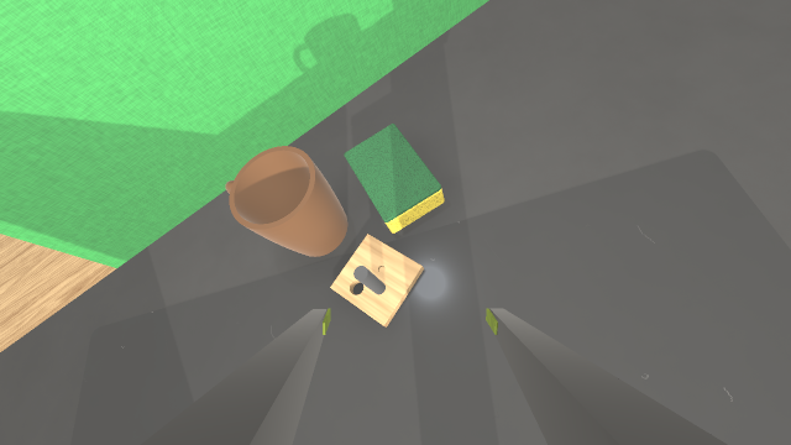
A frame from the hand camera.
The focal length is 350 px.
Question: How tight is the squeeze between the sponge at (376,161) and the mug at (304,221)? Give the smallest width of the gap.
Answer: 2.9 centimeters.

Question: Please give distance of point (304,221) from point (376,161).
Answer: 11.0 centimeters.

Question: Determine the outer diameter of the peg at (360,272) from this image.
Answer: 1.3 centimeters.

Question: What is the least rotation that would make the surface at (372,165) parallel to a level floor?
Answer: 0°.

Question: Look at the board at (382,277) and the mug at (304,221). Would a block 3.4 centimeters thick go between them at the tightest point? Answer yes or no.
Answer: No.

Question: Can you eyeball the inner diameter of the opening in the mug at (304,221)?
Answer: 7.4 centimeters.

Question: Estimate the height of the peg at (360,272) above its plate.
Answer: 5.5 centimeters.

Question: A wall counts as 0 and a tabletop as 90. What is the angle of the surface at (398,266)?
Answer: 90°.

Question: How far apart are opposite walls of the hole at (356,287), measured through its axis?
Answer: 1.5 centimeters.

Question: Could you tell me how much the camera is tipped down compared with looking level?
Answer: 62°.

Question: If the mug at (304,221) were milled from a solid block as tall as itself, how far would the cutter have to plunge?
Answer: 9.6 centimeters.

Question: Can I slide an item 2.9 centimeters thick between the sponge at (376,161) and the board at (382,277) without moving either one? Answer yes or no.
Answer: No.

